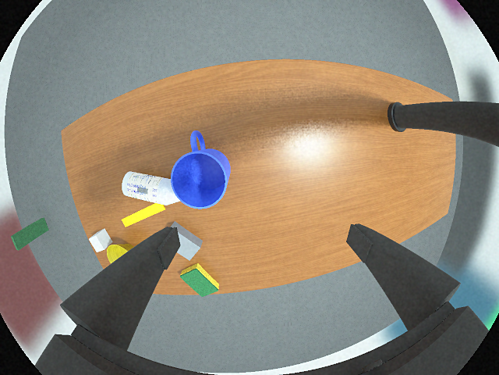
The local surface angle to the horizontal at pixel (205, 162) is 0 deg.
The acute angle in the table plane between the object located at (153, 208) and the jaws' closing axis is 22 deg.
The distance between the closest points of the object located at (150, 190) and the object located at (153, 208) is 1.5 centimetres.
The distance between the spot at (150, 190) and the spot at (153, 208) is 8.6 centimetres.
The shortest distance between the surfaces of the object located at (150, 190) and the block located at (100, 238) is 18.9 centimetres.
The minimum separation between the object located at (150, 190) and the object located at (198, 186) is 0.9 centimetres.
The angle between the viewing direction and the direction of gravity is 15 deg.
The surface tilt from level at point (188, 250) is 0 deg.
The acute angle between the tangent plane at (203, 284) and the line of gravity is 89 deg.
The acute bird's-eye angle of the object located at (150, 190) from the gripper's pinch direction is 12 deg.
